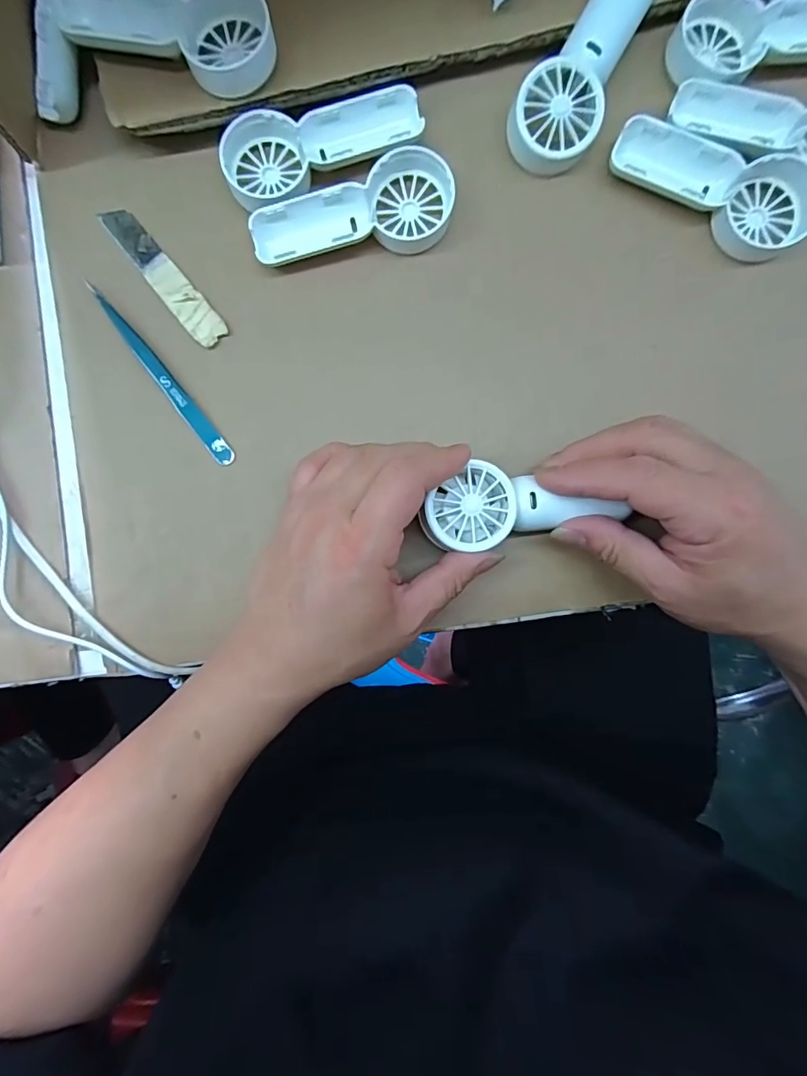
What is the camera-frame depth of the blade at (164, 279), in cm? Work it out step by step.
Opposite edges: (110, 211), (219, 343)
Physical size across the view ≈ 9.8 cm
Size in pixels = sqrt((219 - 110)^2 + (343 - 211)^2) = 171 px
Focal length ≈ 480 px
Depth = focal length * physical size / size in pixels = 480 * 9.8 / 171 = 27.5 cm
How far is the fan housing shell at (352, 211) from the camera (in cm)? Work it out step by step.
Opposite edges: (260, 263), (453, 178)
Physical size across the view ≈ 11.7 cm
Size in pixels = sqrt((453 - 260)^2 + (263 - 178)^2) = 211 px
Depth = focal length * physical size / size in pixels = 480 * 11.7 / 211 = 26.6 cm
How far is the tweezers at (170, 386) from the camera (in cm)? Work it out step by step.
Opposite edges: (89, 283), (231, 464)
Physical size across the view ≈ 13.2 cm
Size in pixels = sqrt((231 - 89)^2 + (464 - 283)^2) = 230 px
Depth = focal length * physical size / size in pixels = 480 * 13.2 / 230 = 27.5 cm
